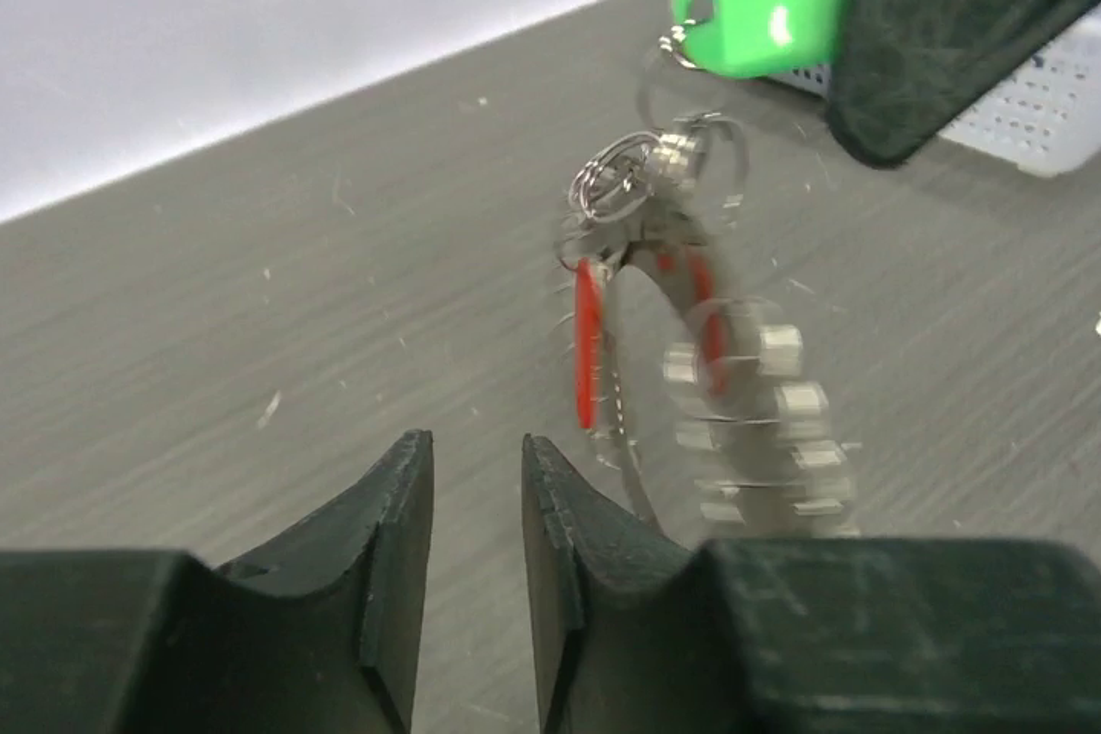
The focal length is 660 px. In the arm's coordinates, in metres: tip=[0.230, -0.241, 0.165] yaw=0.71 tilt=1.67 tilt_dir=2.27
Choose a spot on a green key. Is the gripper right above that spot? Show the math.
Green key: pixel (763, 37)
Going straight down, the gripper lands at: (512, 694)
Error right in the image ≈ 0.052 m
Error up in the image ≈ 0.011 m
Image right, in the arm's axes = (cos(yaw), sin(yaw)) = (cos(0.71), sin(0.71)) = (0.758, 0.652)
Image up, in the arm's axes = (-sin(yaw), cos(yaw)) = (-0.652, 0.758)
Move = error right × image right + error up × image up = 0.052 × (0.758, 0.652) + 0.011 × (-0.652, 0.758) = (0.032, 0.042) m
New position = tip + move = (0.230, -0.241) + (0.032, 0.042) = (0.262, -0.199) m
Length of the move = √(0.032² + 0.042²) = 0.053 m
Lined up (within 0.02 m)? 0.053 ≥ 0.02, so no
